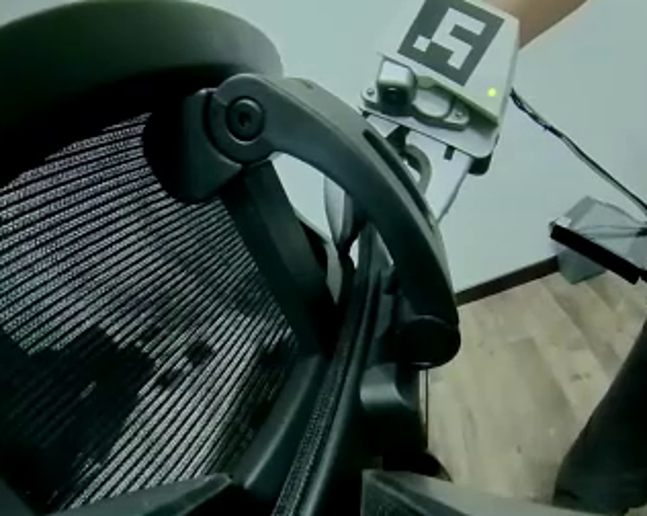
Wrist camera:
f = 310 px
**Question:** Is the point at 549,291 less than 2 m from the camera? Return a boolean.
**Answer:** True

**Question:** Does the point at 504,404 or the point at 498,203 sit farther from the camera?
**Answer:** The point at 498,203

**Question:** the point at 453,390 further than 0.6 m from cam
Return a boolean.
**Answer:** True

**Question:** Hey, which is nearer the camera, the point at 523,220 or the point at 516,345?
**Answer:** The point at 516,345

